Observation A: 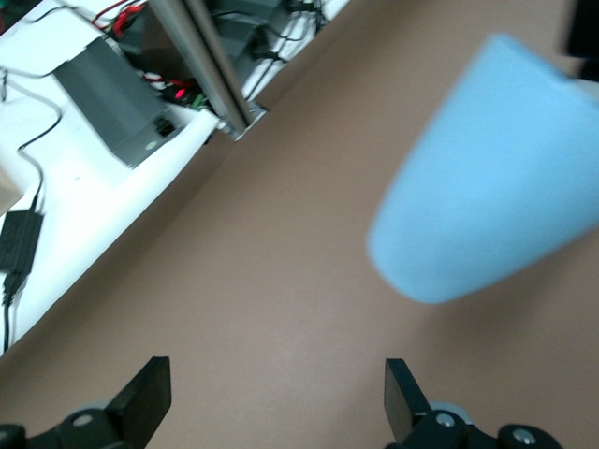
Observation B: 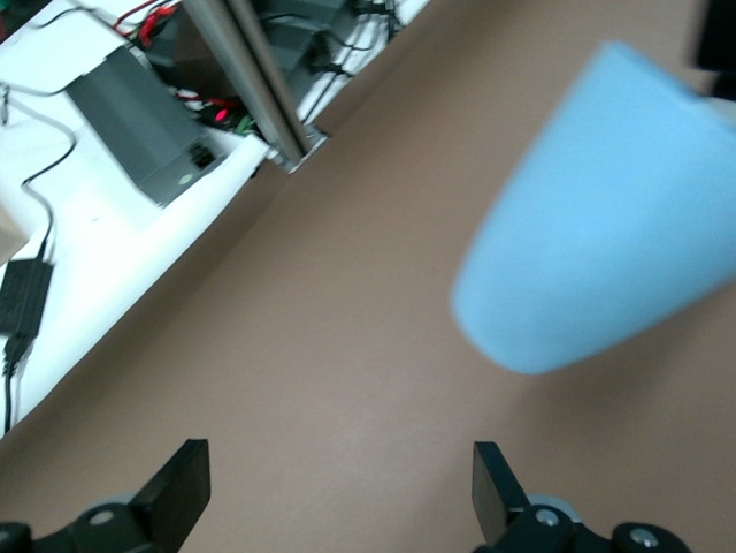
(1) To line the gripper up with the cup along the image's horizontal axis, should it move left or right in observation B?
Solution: right
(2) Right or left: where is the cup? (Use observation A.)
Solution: right
